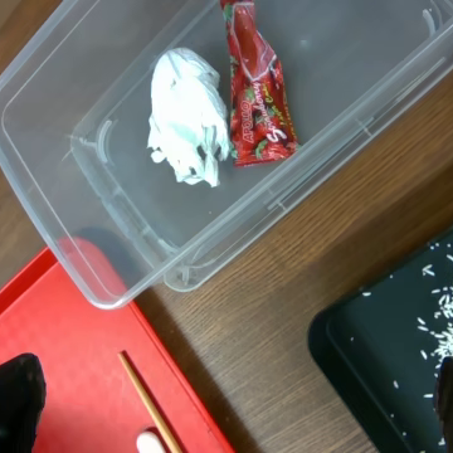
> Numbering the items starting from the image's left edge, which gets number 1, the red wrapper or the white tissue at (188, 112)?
the white tissue
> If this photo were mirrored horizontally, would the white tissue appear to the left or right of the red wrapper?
right
